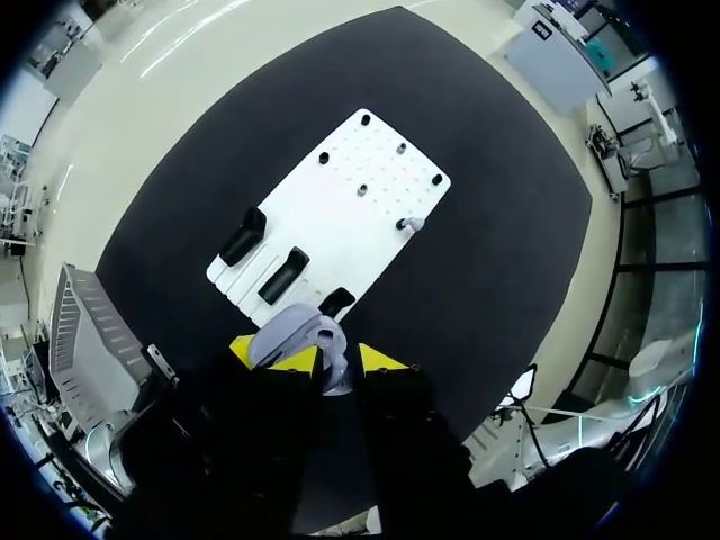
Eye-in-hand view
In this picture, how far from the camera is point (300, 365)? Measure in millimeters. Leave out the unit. 93
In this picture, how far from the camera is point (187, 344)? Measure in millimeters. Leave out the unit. 246
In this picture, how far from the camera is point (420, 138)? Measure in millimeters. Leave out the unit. 285
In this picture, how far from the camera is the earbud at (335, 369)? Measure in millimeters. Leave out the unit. 110
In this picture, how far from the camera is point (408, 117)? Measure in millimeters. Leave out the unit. 286
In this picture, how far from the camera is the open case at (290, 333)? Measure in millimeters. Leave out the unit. 114
